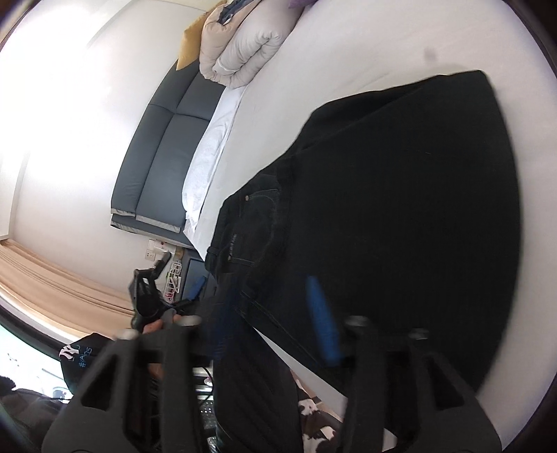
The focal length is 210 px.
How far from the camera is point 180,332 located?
0.070 m

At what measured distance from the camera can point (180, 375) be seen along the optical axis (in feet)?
0.161

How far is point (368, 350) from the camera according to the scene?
61 mm
